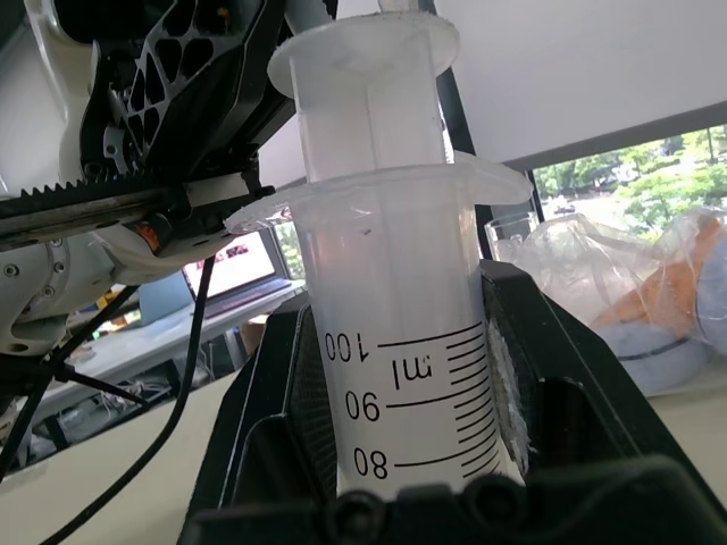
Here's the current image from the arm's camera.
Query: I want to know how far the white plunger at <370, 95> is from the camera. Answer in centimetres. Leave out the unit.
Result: 8
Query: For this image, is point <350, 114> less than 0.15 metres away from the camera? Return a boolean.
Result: true
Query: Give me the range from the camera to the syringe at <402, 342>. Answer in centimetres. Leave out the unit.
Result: 8
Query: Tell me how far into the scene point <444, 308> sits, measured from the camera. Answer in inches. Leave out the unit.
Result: 3
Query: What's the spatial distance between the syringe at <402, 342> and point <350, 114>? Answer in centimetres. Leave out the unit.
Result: 4
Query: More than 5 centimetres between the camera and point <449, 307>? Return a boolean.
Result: true
